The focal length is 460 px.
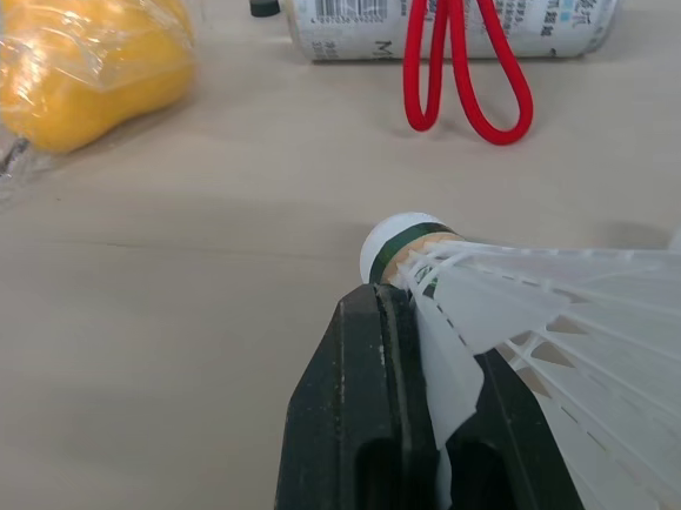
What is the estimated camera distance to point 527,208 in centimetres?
13.9

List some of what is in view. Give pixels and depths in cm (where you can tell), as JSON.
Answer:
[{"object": "can", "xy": [381, 22], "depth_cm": 20.3}, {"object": "shuttlecock", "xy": [539, 314]}]

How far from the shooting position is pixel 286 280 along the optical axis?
0.127 metres

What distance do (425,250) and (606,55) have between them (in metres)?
0.174

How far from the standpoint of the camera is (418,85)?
16.6 cm

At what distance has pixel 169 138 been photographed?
0.635ft

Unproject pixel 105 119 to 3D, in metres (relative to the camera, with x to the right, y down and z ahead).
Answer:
(-0.095, -0.055, 0.187)

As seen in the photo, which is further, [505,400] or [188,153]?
[188,153]

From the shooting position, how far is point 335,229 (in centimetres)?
14.1

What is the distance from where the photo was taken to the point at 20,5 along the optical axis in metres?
0.169

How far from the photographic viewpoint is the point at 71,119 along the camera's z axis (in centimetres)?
18.0

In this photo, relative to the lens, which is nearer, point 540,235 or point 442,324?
point 442,324

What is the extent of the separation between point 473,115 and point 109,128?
14.8cm

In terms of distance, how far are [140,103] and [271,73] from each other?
6.6cm

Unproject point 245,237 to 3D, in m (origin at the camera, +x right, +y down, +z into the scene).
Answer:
(-0.029, -0.005, 0.143)

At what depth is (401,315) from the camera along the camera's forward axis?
0.075 meters

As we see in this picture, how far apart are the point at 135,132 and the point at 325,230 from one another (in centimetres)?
11.2

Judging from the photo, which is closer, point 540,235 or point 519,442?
point 519,442
